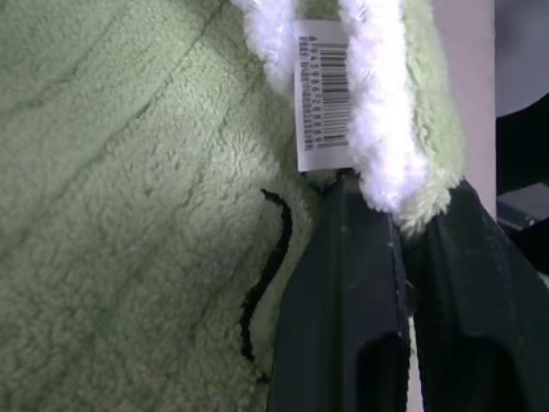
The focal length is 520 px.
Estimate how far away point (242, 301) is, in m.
0.083
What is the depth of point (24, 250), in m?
0.070
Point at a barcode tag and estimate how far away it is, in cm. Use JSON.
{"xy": [322, 97], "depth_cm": 8.5}
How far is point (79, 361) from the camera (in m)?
0.070
